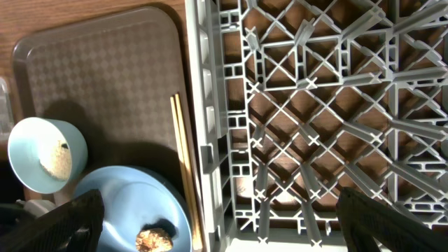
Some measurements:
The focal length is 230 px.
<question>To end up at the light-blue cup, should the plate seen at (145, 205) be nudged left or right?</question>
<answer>left</answer>
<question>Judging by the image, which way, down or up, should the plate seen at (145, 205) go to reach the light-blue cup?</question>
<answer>up</answer>
